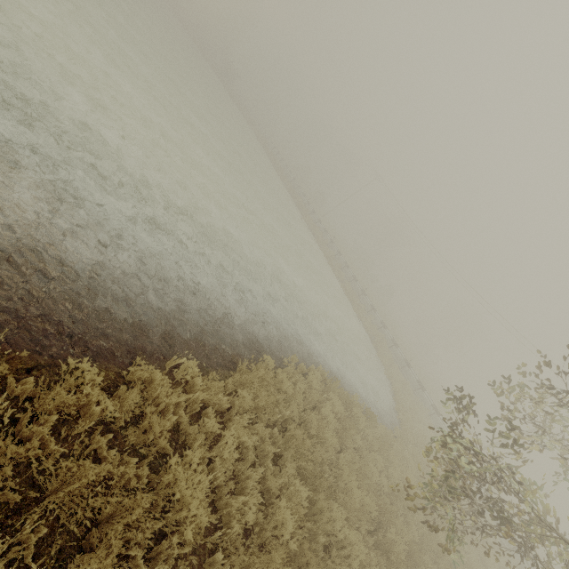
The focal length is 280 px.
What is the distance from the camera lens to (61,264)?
4582 millimetres

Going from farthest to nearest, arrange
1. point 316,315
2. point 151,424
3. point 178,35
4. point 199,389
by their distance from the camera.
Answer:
point 178,35 → point 316,315 → point 199,389 → point 151,424

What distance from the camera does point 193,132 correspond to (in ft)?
56.9

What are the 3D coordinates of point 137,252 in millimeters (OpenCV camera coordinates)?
(-3247, -696, 6277)

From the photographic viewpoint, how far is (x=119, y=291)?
5.21 meters

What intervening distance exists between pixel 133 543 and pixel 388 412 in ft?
47.1

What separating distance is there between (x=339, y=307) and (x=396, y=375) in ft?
21.1

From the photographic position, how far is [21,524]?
2643mm

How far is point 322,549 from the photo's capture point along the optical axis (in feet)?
17.0

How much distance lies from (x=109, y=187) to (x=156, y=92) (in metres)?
13.1

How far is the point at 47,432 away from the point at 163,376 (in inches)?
67.6

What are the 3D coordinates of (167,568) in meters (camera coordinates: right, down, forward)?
(-1.30, 3.16, 3.17)

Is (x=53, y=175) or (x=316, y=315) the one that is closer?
(x=53, y=175)

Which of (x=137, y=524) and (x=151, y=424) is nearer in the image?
(x=137, y=524)

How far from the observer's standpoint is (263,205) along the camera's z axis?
21.1 meters

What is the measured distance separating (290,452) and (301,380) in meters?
2.40

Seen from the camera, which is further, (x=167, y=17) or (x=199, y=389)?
(x=167, y=17)

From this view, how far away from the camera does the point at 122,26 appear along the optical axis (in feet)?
61.2

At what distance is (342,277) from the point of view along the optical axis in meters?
28.3

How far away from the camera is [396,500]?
8.56m

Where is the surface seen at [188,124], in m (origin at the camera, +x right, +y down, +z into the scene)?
(-5.97, -10.03, 17.78)

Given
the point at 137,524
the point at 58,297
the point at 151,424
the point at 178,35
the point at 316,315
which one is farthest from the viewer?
the point at 178,35
